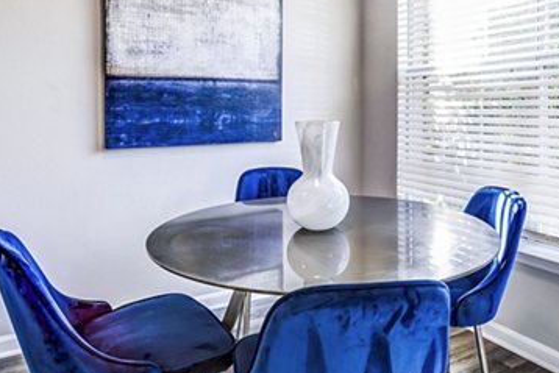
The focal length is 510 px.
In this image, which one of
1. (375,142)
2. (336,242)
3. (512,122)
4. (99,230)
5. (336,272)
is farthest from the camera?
(375,142)

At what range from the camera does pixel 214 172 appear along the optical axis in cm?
304

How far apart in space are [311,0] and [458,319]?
2273 mm

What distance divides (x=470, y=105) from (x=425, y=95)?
385 millimetres

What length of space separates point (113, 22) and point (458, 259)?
2.12m

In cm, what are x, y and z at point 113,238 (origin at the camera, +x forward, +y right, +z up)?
(285, -87, -27)

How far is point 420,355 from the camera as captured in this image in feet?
3.51

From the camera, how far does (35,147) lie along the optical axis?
104 inches

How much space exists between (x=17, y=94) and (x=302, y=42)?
1.61 meters

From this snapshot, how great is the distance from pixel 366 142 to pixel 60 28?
1994 mm

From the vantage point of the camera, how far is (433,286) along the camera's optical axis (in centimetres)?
100

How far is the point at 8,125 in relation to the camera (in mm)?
2570

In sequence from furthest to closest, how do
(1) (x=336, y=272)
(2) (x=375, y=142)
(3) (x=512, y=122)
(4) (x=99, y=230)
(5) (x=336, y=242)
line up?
(2) (x=375, y=142)
(4) (x=99, y=230)
(3) (x=512, y=122)
(5) (x=336, y=242)
(1) (x=336, y=272)

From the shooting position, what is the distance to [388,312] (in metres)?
0.99

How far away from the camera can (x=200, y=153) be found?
299cm

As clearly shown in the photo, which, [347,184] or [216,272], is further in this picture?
[347,184]

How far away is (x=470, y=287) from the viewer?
200 cm

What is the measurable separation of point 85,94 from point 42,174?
443mm

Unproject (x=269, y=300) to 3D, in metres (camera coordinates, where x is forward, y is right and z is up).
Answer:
(3.25, -0.05, -0.70)

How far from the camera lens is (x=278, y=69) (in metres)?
3.11

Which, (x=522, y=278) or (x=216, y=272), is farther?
(x=522, y=278)

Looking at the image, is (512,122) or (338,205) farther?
(512,122)

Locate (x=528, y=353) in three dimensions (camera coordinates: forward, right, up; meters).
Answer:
(2.39, 1.20, -0.80)
